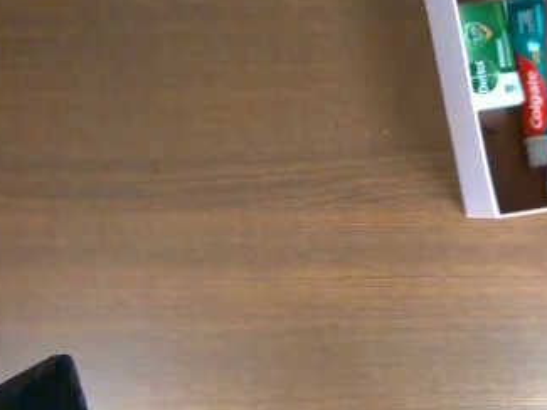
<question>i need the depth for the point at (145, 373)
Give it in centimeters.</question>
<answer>47.1 centimeters.</answer>
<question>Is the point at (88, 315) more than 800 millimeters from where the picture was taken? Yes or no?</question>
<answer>No.</answer>
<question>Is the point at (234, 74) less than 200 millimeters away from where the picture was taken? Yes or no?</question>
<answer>No.</answer>
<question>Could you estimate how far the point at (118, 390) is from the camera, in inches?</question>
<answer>18.7 inches.</answer>
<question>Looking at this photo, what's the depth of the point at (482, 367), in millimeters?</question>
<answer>432 millimeters.</answer>
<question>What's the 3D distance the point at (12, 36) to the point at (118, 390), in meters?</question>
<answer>0.313 meters.</answer>
